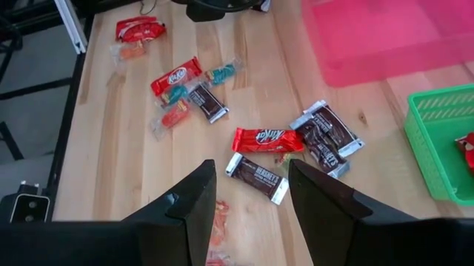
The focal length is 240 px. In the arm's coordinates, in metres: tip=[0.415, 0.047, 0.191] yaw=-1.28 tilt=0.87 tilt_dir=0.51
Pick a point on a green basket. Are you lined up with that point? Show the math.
Green basket: at (440, 117)
Going straight down, the gripper lands at: (288, 224)
Gap right in the picture ≈ 0.184 m
Gap up in the picture ≈ 0.109 m
Picture right, in the arm's axes = (cos(yaw), sin(yaw)) = (cos(-1.28), sin(-1.28)) = (0.287, -0.958)
Picture up, in the arm's axes = (-sin(yaw), cos(yaw)) = (0.958, 0.287)
Move = gap right * picture right + gap up * picture up = 0.184 * (0.287, -0.958) + 0.109 * (0.958, 0.287) = (0.157, -0.145) m
New position = tip + move = (0.415, 0.047) + (0.157, -0.145) = (0.572, -0.098) m
Distance to move = sqrt(0.157^2 + (-0.145)^2) = 0.214 m
Lined up (within 0.02 m)? 0.214 >= 0.02, so no
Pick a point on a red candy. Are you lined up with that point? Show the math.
Red candy: at (254, 140)
Going straight down, the gripper lands at: (288, 224)
Gap right in the picture ≈ -0.032 m
Gap up in the picture ≈ 0.100 m
Picture right, in the arm's axes = (cos(yaw), sin(yaw)) = (cos(-1.28), sin(-1.28)) = (0.287, -0.958)
Picture up, in the arm's axes = (-sin(yaw), cos(yaw)) = (0.958, 0.287)
Move = gap right * picture right + gap up * picture up = -0.032 * (0.287, -0.958) + 0.100 * (0.958, 0.287) = (0.087, 0.059) m
New position = tip + move = (0.415, 0.047) + (0.087, 0.059) = (0.502, 0.106) m
Distance to move = sqrt(0.087^2 + 0.059^2) = 0.105 m
Lined up (within 0.02 m)? 0.105 >= 0.02, so no
